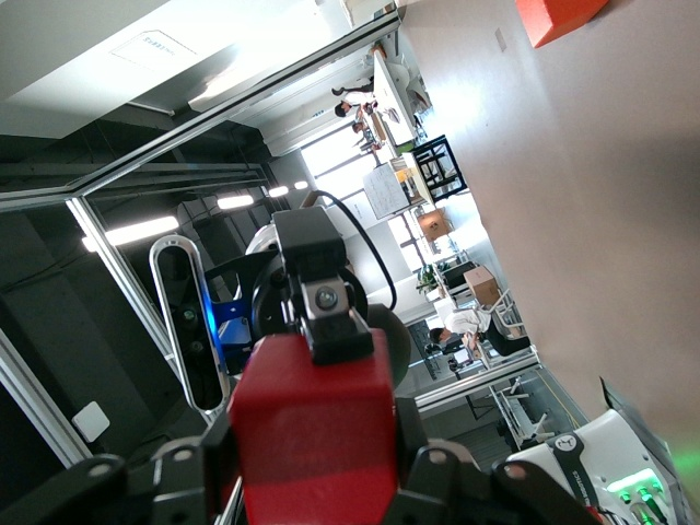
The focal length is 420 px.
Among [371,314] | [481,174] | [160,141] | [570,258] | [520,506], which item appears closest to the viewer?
[520,506]

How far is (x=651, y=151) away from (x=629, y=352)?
372 millimetres

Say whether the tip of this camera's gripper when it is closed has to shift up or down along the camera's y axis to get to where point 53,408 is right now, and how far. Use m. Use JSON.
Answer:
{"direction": "down", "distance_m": 0.312}

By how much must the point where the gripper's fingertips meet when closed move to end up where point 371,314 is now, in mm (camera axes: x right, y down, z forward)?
(21, -31, 77)

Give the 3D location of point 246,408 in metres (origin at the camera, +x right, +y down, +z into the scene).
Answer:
(-0.032, 0.043, 0.126)

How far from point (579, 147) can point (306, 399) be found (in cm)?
50.8

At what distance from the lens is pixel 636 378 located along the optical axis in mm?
643

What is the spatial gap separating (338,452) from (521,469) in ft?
0.174

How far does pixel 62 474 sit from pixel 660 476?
864 millimetres

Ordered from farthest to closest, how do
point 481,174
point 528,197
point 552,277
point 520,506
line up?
1. point 481,174
2. point 552,277
3. point 528,197
4. point 520,506

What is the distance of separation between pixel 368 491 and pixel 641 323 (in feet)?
1.813

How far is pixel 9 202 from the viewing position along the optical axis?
130.8 centimetres

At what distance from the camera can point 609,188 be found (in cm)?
47.7

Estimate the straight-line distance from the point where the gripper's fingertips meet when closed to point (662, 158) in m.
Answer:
0.378

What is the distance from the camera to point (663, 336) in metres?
0.503

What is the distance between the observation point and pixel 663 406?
1.941ft

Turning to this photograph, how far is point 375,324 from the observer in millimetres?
239

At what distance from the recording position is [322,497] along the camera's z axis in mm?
133

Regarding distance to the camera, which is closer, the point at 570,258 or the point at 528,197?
the point at 570,258

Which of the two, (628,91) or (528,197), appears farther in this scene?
(528,197)

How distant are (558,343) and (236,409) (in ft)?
3.557

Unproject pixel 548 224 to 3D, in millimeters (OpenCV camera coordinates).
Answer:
(341, -69, 735)

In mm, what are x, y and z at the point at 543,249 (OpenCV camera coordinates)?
(374, -28, 828)

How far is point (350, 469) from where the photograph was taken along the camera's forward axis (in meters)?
0.130

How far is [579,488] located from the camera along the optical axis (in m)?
0.734

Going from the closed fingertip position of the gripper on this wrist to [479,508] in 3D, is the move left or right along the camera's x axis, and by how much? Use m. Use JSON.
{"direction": "right", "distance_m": 0.042}

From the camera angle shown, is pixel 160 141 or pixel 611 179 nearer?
pixel 611 179
